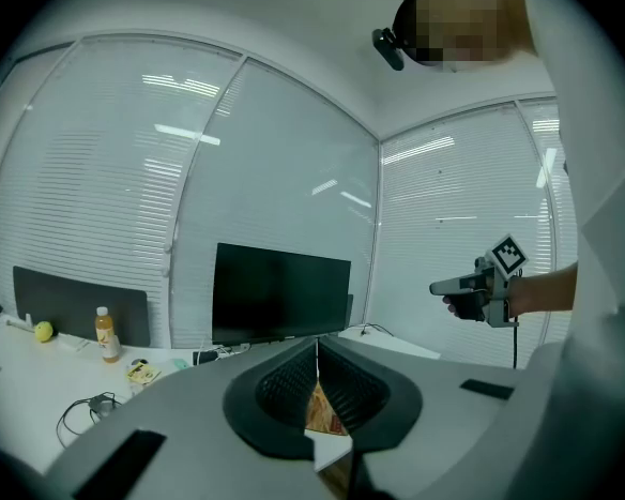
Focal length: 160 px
Tell me how far it is between the point at (341,341) and the point at (197,169).
(1) 120 centimeters
(2) 79 centimeters
2
Tell me how far it is between the point at (198,212) and the point at (223,187).
(1) 15 centimeters
(2) 28 centimeters
1
Tell me how far it is between the point at (307,247) and the point at (354,271).
(1) 90 centimeters
(2) 192 centimeters
(3) 42 centimeters
3
Report the depth value at the point at (223,187).
(1) 63 centimeters
(2) 29 centimeters
(3) 13 centimeters
(4) 137 centimeters
1
